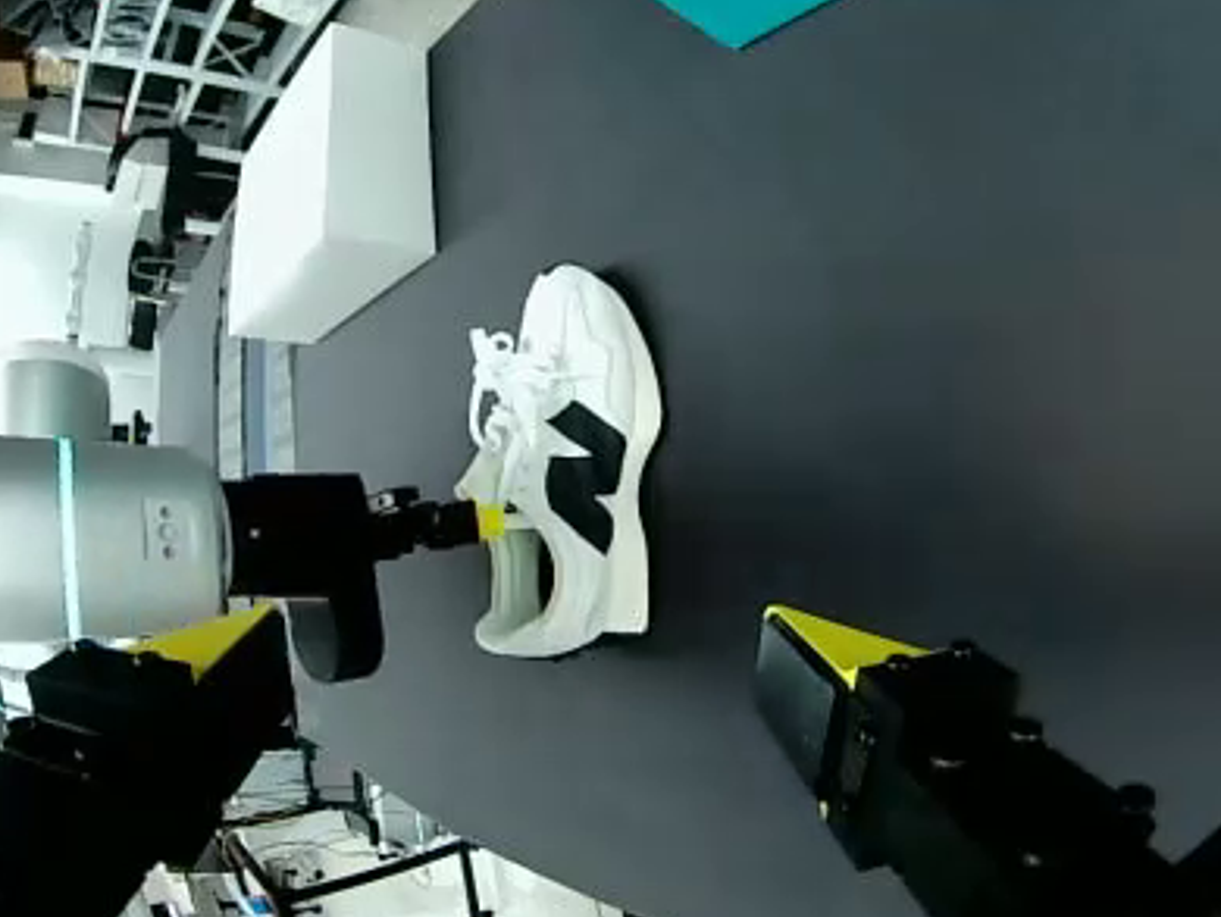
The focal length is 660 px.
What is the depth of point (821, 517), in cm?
36.8
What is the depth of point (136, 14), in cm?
289.0
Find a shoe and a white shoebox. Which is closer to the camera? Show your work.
Shoe: at (565, 436), depth ≈ 44.9 cm
White shoebox: at (336, 220), depth ≈ 65.0 cm
Compare the depths: 44.9 < 65.0
Closer to the camera: shoe
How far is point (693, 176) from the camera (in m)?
0.46
